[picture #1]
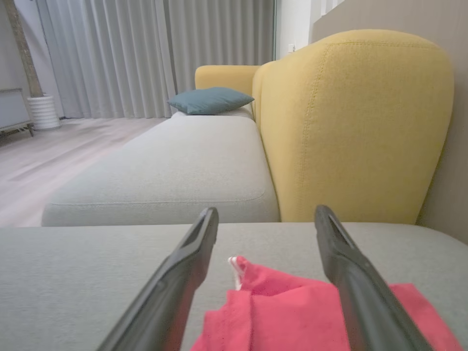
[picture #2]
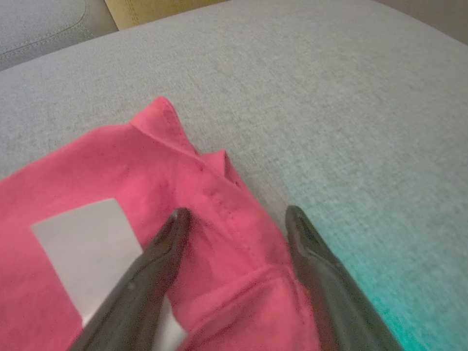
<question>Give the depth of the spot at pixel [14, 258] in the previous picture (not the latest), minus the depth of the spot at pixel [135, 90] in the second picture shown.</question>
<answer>16.9 centimeters.</answer>
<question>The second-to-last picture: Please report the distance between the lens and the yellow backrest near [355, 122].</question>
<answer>Approximately 41.0 centimeters.</answer>
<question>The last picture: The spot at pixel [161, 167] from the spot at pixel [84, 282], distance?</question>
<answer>Approximately 5.5 centimeters.</answer>
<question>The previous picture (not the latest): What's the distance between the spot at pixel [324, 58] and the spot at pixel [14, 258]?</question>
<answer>Approximately 55.0 centimeters.</answer>
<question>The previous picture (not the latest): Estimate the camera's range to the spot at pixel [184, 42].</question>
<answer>Approximately 340.6 centimeters.</answer>
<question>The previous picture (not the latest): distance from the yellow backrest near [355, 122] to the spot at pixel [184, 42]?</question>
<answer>Approximately 353.4 centimeters.</answer>
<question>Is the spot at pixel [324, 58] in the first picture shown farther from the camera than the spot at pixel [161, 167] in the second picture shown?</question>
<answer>Yes.</answer>
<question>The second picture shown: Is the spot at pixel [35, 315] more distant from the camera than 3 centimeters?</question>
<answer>Yes.</answer>
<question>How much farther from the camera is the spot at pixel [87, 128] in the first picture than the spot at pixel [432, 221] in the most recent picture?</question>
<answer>301.9 centimeters.</answer>
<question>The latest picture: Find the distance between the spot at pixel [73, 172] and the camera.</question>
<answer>Approximately 10.8 centimeters.</answer>
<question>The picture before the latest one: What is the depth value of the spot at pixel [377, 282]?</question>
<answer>Approximately 6.3 centimeters.</answer>
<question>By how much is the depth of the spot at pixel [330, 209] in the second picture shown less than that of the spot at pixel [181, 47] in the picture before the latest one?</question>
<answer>332.5 centimeters.</answer>
